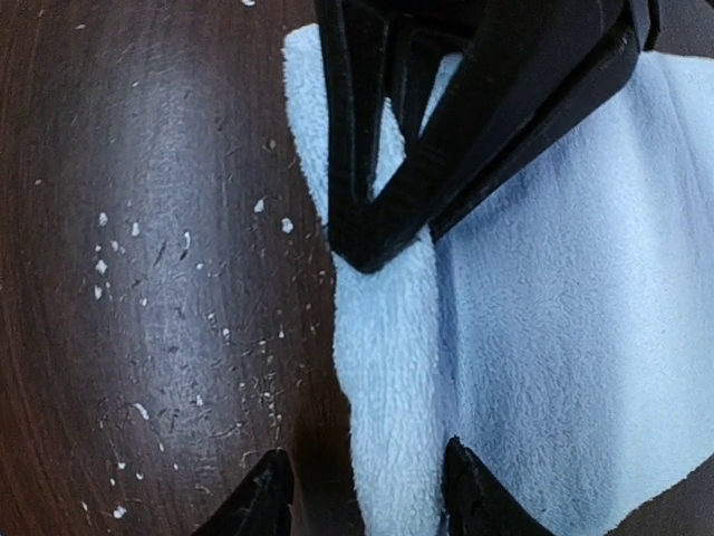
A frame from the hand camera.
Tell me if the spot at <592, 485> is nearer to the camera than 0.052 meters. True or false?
False
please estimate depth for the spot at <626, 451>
About 0.099 meters from the camera.
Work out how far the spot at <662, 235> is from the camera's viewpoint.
Estimated at 0.106 meters.
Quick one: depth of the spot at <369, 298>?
The camera is 0.089 meters from the spot at <369, 298>.
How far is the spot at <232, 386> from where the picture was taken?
The camera is 0.103 meters from the spot at <232, 386>.
